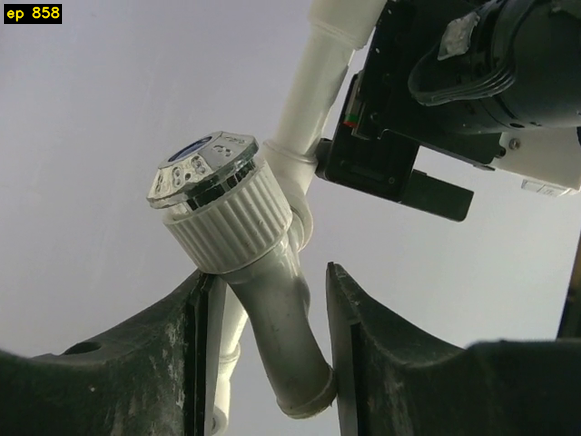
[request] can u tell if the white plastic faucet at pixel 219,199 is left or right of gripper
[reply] left
